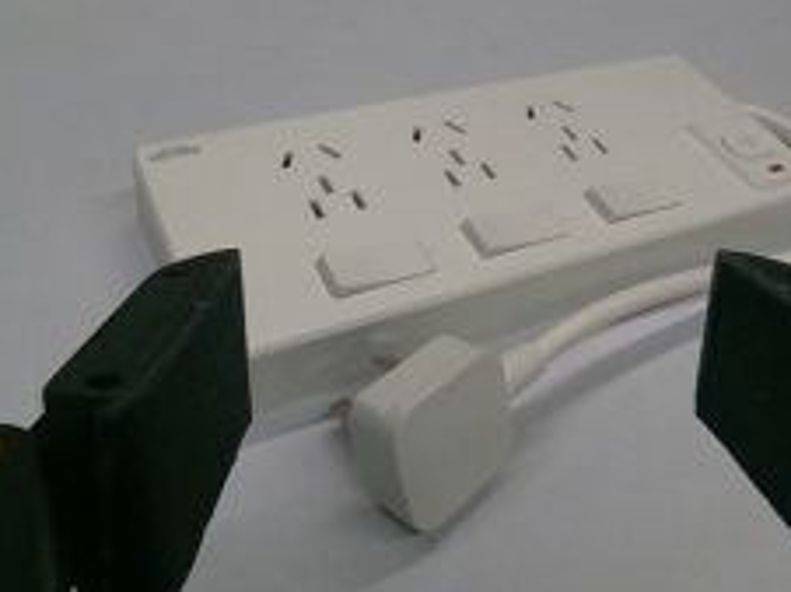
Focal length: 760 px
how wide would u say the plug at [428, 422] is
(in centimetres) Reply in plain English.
About 4.1 cm across.
